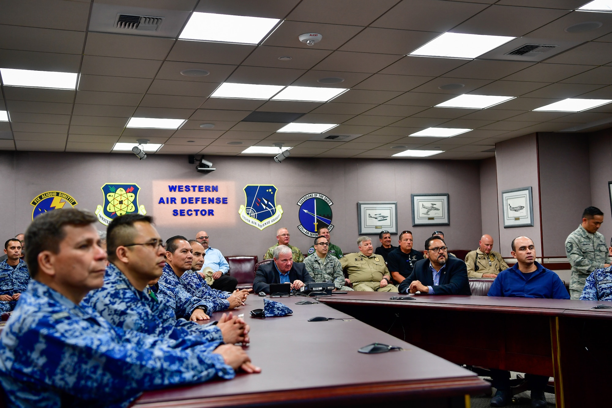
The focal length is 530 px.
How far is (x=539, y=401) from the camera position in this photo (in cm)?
392

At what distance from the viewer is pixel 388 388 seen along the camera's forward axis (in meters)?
1.48

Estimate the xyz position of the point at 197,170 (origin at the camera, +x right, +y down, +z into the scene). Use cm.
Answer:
(-208, -64, 1014)

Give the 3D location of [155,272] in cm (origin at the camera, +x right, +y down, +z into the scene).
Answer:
(-62, 28, 217)

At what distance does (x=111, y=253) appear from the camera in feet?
7.12

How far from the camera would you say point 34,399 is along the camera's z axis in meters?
1.38

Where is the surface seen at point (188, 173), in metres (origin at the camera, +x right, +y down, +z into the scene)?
(-2.27, -0.59, 10.12)

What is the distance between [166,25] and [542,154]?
688cm

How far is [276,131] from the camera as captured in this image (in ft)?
27.4

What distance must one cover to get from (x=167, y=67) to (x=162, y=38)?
29.6 inches

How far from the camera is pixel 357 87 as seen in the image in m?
6.23

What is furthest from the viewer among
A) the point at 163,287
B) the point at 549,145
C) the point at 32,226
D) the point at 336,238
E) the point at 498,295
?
the point at 336,238

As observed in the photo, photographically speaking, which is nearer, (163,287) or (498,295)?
(163,287)

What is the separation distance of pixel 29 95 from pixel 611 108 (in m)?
7.73

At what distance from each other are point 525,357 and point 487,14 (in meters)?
2.72

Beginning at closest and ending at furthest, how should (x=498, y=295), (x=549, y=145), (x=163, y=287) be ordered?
(x=163, y=287) < (x=498, y=295) < (x=549, y=145)

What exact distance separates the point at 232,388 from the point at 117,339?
39 centimetres

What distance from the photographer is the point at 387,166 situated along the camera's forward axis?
37.1 ft

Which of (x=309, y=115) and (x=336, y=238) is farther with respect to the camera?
(x=336, y=238)

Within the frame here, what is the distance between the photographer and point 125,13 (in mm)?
4137

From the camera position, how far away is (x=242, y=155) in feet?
34.1

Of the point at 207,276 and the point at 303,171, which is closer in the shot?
the point at 207,276

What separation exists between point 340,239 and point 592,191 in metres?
4.67
